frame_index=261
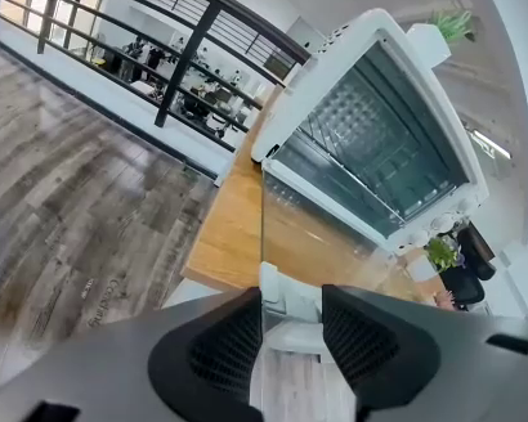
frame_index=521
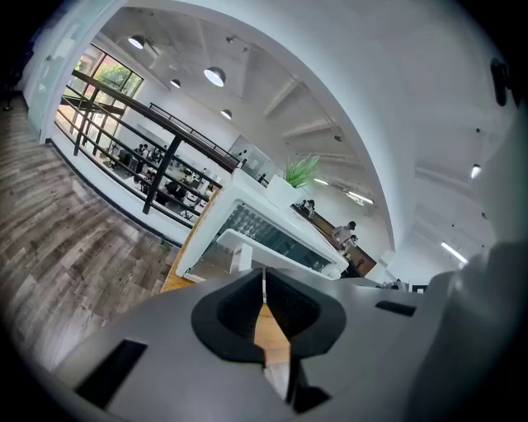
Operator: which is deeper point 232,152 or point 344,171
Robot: Point 232,152
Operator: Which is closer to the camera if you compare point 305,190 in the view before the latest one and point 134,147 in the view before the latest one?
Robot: Point 305,190 in the view before the latest one
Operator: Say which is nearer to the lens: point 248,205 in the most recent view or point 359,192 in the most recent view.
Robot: Point 248,205 in the most recent view
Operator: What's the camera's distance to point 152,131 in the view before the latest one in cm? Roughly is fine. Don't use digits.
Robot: One hundred eighteen centimetres
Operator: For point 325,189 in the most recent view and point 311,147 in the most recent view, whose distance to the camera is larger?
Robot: Point 325,189 in the most recent view
